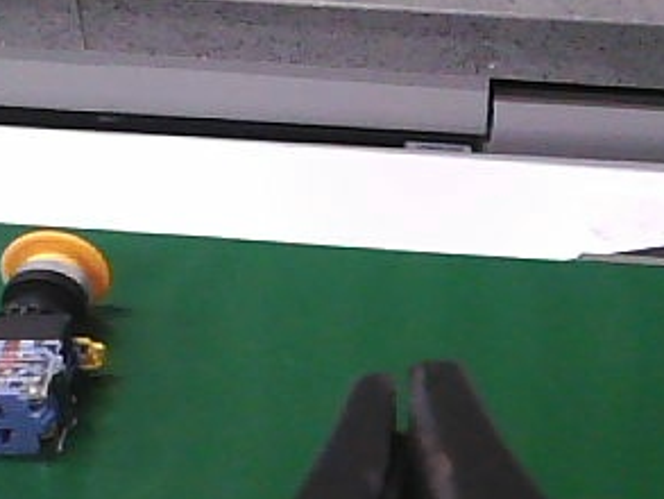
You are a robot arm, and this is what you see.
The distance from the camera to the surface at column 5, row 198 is 24 in.
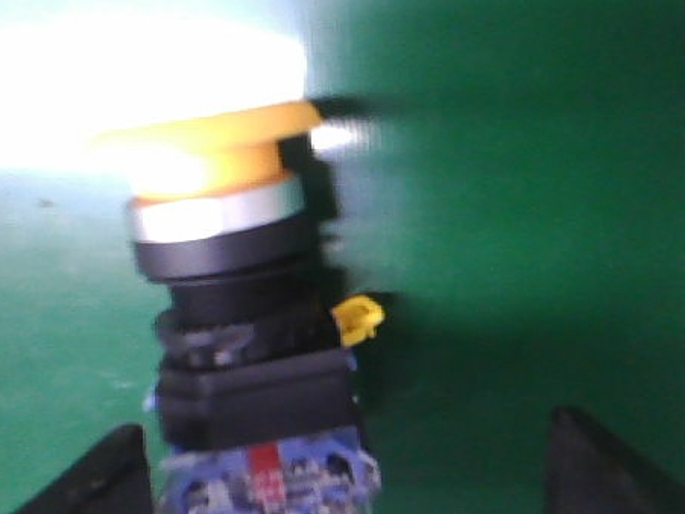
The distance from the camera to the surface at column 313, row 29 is 5 in.
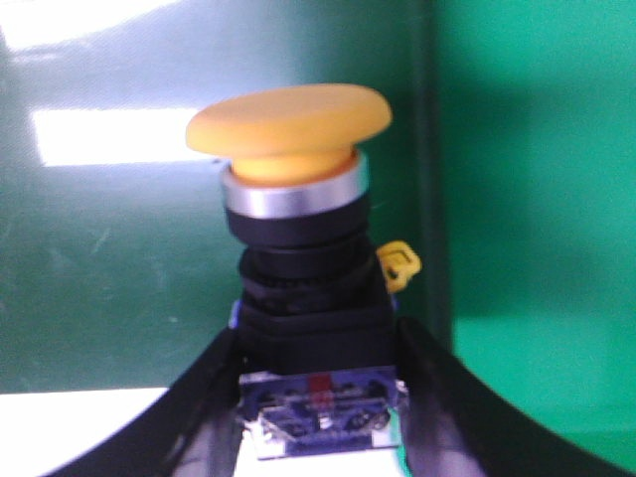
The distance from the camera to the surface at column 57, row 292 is 8 in.
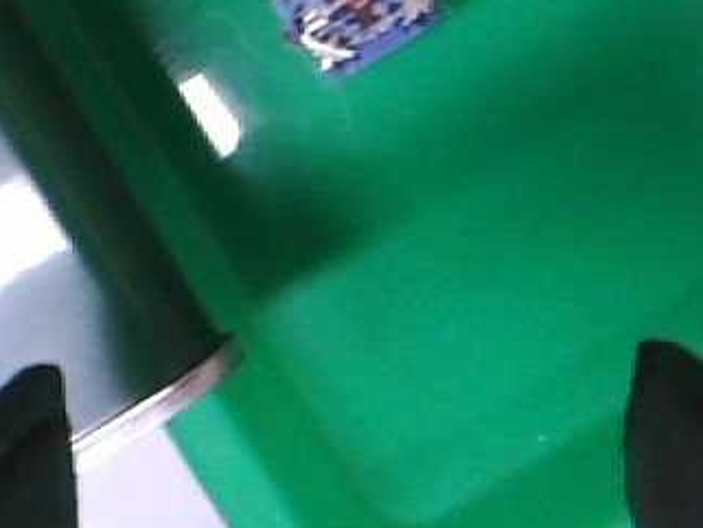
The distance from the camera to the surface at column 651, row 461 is 4 in.
